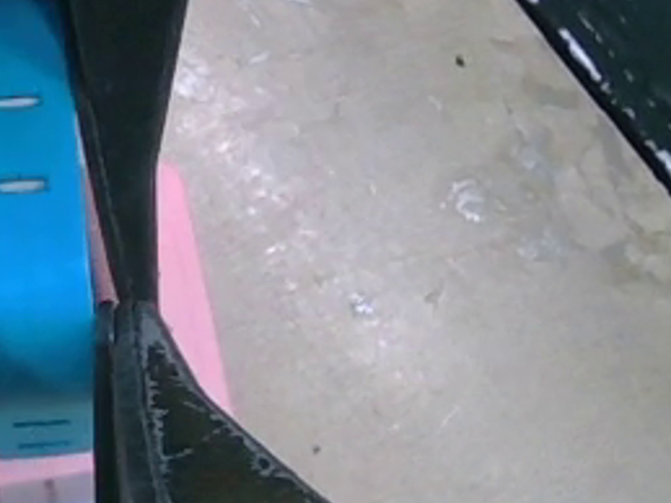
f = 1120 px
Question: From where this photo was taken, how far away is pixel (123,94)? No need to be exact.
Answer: 0.14m.

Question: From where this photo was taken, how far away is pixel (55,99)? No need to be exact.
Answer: 0.14m.

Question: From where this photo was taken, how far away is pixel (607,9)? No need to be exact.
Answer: 0.36m.

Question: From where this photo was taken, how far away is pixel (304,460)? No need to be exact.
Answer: 0.29m.

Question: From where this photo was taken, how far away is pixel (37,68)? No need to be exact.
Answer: 0.15m.

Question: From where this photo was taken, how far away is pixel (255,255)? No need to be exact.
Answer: 0.31m.

